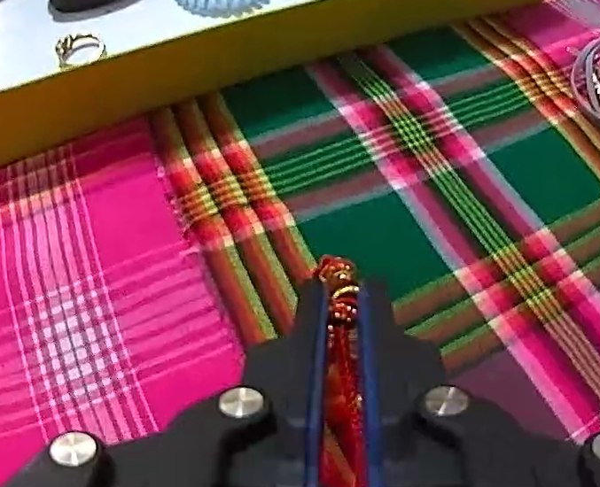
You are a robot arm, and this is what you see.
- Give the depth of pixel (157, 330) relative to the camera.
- 15.5cm
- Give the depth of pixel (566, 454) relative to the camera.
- 7.2cm
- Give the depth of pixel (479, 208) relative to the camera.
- 17.9cm
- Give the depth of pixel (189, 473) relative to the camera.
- 7.2cm
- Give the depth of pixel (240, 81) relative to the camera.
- 20.8cm
